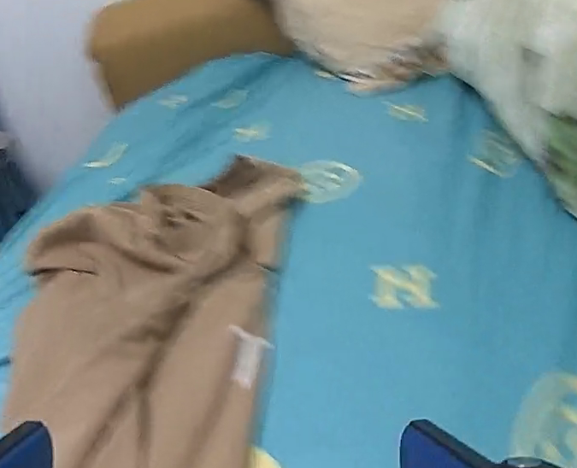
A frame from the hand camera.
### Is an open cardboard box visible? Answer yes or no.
no

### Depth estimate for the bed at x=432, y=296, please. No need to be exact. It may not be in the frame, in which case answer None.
roughly 17 inches

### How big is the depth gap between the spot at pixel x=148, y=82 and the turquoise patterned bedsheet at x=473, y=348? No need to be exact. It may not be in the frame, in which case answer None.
roughly 30 inches

